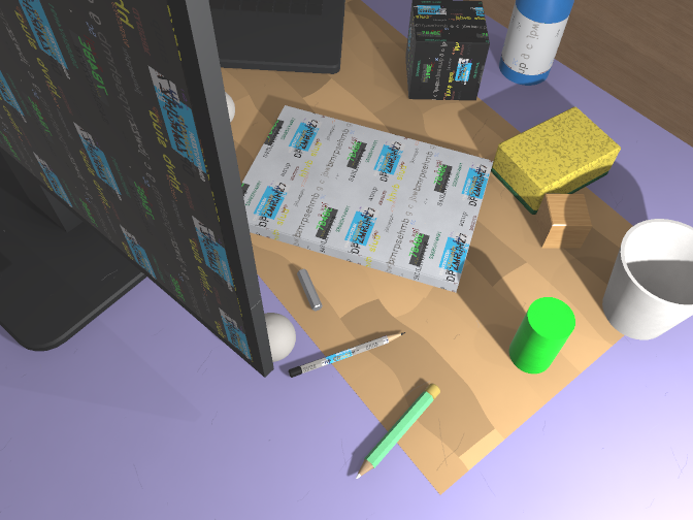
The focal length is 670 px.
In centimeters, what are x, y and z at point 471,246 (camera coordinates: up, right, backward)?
(1.3, 11.7, -61.8)

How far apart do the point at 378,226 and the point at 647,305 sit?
0.779 ft

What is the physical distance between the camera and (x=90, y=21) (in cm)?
24.6

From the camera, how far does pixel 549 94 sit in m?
0.732

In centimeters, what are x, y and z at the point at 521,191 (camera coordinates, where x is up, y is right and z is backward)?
(6.6, 16.9, -63.6)

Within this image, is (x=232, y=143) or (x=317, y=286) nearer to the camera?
(x=232, y=143)

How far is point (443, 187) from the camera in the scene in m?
0.638

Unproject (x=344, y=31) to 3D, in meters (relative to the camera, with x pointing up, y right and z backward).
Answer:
(0.267, -0.002, -0.781)

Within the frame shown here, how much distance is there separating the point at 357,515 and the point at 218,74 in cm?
36.6

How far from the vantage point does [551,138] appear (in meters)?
0.640

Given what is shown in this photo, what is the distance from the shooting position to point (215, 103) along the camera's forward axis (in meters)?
0.229

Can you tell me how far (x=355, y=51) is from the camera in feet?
2.502

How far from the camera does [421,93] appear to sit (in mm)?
714

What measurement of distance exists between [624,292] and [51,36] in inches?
17.30

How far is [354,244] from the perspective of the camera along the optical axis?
0.600 meters

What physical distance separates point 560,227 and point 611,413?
6.52 inches

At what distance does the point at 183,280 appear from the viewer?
397 mm

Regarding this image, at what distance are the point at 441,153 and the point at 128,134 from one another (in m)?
0.414

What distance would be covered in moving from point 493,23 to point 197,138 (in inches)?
25.27
